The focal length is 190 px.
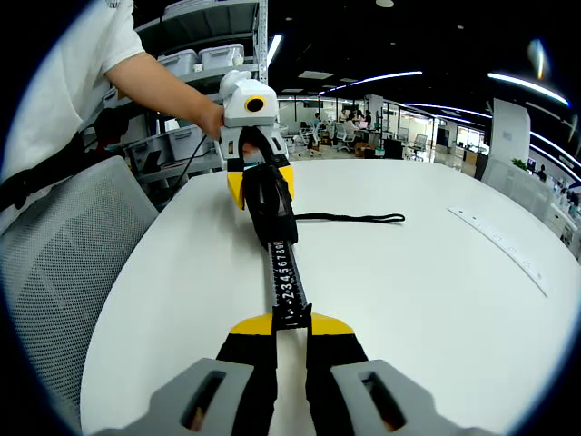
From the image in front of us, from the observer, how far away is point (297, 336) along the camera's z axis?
12.7cm

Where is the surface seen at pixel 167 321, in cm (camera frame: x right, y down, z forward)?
(-11.4, 8.6, 13.0)

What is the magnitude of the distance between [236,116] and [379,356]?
1.016 feet

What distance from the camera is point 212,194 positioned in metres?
0.40

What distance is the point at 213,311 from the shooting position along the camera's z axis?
146 millimetres

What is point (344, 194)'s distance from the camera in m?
0.36

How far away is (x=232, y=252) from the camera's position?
0.22 metres

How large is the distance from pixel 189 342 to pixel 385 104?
6.83 m

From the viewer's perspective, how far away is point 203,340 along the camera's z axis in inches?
4.72

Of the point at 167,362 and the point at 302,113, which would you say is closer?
the point at 167,362

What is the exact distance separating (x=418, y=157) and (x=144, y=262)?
5.61 meters

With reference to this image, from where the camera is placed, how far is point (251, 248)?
8.89 inches

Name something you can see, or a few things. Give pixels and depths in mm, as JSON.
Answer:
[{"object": "blade", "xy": [283, 271], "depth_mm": 153}]

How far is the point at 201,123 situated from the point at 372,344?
15.17 inches

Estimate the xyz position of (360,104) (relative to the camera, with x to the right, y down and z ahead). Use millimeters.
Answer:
(2183, -3965, 5084)

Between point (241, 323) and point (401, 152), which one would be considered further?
point (401, 152)

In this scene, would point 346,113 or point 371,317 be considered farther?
point 346,113

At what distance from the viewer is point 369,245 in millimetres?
221
